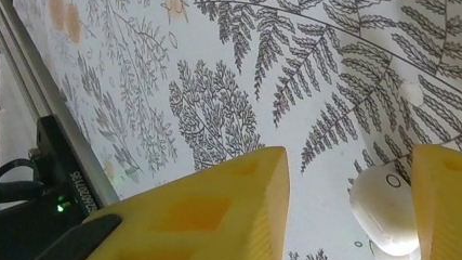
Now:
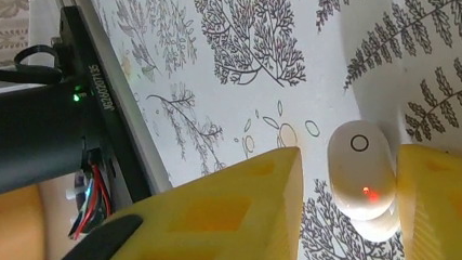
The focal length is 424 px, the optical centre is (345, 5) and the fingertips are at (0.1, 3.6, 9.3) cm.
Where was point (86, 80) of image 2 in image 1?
[68, 189]
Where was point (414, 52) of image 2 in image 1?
[346, 139]
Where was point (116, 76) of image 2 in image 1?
[99, 180]
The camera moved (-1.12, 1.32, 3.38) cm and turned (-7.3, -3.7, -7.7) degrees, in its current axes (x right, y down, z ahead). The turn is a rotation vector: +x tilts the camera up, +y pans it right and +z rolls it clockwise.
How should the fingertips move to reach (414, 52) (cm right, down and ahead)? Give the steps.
Same point in image 1: (346, 139)
Lens distortion: small
Corrected for the turn = (346, 139) rotated by (7.3, 3.7, 7.7) degrees = (359, 83)
Parallax in x = 359 − 414 = -55 px
Pixels from centre = 359 − 345 = 14 px
Depth = (focal length × move right − pixels from centre × move ahead) / parallax = (424 × (-1.12) − 14 × 3.38) / (-55) = (-474.88 − 47.32) / (-55) = -522.2 / (-55) = 9.5 cm
Right of the camera = (x − centre x) × depth / focal length = (414 − 345) × 9.5 / 424 = 1.5 cm
Down from the camera = (y − centre y) × depth / focal length = (52 − 5) × 9.5 / 424 = 1.1 cm
Offset = (right, down, depth) − fingertips = (1.5, 1.1, 9.5) − (0.1, 3.6, 9.3) = (1.4, -2.5, 0.2) cm
If I closed now, would that point be between the fingertips? no
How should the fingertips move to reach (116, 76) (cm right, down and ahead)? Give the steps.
Same point in image 1: (99, 180)
Lens distortion: too large to triangulate
Depth ≈ 27.6 cm
Right of the camera ≈ -15.1 cm
Down from the camera ≈ 4.7 cm
Offset = (right, down, depth) − fingertips = (-15.1, 4.7, 27.6) − (0.1, 3.6, 9.3) = (-15.2, 1.1, 18.3) cm
If I closed now, would that point be between the fingertips? no
